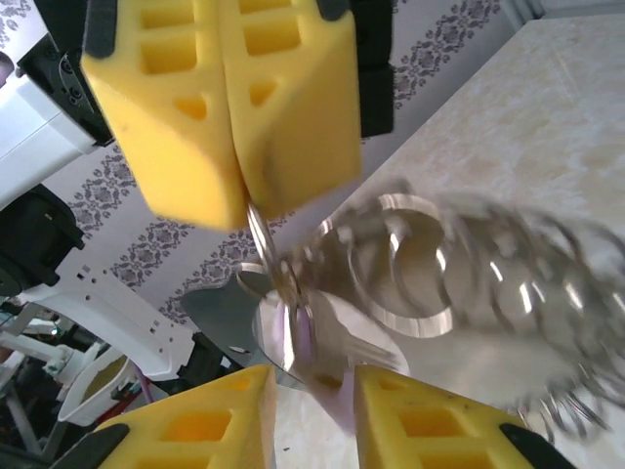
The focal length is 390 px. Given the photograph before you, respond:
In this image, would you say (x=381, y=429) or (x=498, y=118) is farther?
(x=498, y=118)

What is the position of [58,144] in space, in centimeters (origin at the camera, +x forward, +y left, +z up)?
(24.0, 16.1, 6.0)

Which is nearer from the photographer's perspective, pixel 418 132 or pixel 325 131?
pixel 325 131

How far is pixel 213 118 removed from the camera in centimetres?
6.1

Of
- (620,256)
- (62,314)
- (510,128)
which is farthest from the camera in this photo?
(510,128)

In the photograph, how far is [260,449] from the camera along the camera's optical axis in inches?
2.95

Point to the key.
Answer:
(289, 283)

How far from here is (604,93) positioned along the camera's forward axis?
1.463 feet

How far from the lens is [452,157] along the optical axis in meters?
0.585

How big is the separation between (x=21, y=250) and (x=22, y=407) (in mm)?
3768

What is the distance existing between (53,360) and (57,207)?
46.03 inches

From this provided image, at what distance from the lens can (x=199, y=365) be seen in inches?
19.87

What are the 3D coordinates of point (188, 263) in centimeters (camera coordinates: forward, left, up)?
(80.9, 26.1, -5.2)

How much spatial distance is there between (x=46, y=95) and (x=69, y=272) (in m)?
0.228

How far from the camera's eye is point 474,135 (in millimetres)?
582

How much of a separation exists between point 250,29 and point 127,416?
7.4 centimetres

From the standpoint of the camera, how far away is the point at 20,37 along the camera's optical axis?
58.4 cm

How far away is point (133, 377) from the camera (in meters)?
0.880
